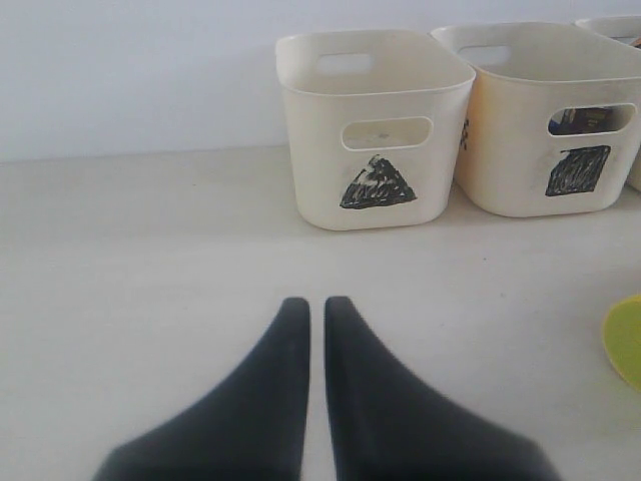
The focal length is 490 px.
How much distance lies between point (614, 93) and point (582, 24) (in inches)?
10.27

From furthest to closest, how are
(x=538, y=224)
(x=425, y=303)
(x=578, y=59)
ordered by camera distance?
1. (x=578, y=59)
2. (x=538, y=224)
3. (x=425, y=303)

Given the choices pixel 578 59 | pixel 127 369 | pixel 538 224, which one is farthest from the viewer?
pixel 578 59

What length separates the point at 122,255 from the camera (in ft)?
1.513

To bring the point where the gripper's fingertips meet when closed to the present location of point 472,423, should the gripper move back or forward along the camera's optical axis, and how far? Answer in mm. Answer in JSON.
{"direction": "back", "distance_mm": 56}

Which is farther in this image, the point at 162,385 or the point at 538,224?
the point at 538,224

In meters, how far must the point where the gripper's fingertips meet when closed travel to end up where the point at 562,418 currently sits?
0.250

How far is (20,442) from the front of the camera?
11.67 inches

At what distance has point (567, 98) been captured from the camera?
0.414 meters

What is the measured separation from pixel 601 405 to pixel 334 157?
0.866ft

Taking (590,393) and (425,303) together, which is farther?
(425,303)

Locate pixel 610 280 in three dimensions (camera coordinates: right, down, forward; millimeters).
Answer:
(242, 51, 412)

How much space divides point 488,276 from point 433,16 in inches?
13.97

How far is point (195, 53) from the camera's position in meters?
0.605

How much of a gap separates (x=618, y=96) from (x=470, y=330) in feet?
0.776

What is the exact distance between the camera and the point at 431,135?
42.8 centimetres

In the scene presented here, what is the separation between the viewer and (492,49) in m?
0.633

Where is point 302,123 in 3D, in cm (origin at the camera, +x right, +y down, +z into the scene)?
(-1.3, -8.1, 42.3)

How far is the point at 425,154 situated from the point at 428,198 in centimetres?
5.1

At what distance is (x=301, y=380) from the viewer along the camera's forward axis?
80mm

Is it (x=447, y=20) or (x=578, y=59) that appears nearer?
(x=578, y=59)

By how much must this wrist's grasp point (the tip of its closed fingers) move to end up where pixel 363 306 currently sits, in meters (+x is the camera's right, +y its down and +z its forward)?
(0.034, 0.038, 0.272)

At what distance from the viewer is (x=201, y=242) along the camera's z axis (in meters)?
0.478

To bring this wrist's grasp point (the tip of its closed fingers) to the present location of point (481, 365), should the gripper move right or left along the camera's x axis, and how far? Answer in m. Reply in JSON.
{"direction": "right", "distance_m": 0.109}

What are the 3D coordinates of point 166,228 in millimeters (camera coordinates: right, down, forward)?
(-153, 11, 499)

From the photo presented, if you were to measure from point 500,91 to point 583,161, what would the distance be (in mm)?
106

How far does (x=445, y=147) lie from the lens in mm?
443
